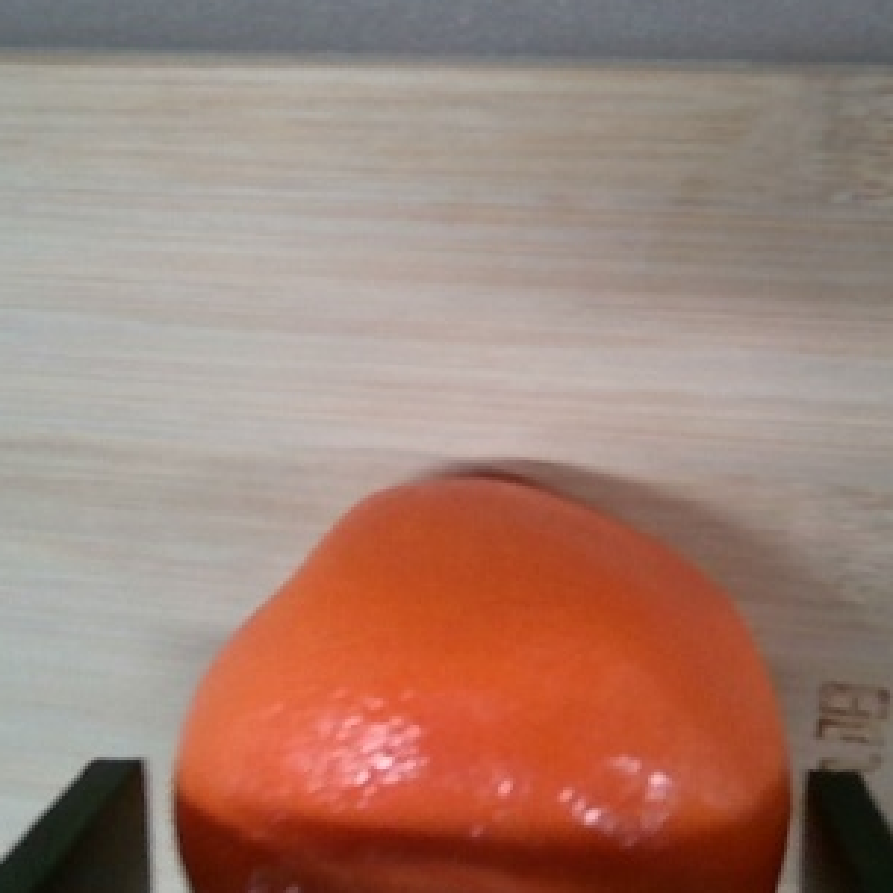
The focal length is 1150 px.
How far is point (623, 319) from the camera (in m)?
0.153
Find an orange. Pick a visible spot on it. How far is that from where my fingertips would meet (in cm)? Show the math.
Where the fingertips would meet: pixel (476, 836), depth ≈ 16.4 cm
Orange: pixel (481, 794), depth ≈ 11.7 cm
Forward = object depth − fingertip depth = 11.7 − 16.4 = -4.7 cm
Right of the fingertips ≈ 0.3 cm
Down from the fingertips ≈ -2.2 cm
Total distance = √(forward² + right² + down²) = √((-4.7)² + 0.3² + (-2.2)²) = 5.2 cm
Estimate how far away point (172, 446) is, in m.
0.172
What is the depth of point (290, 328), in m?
0.162
